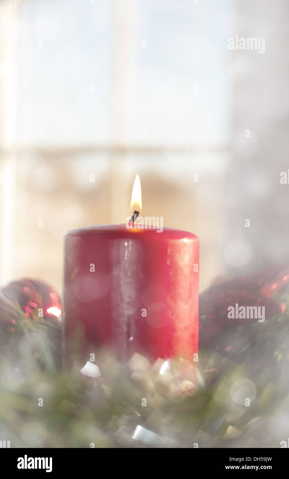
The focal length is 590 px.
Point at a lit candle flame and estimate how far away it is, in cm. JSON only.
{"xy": [136, 194], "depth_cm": 34.0}
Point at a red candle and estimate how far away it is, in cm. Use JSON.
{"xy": [130, 292], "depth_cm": 29.1}
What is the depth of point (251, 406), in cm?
26.6
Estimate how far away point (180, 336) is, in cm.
30.1
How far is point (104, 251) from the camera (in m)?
0.294
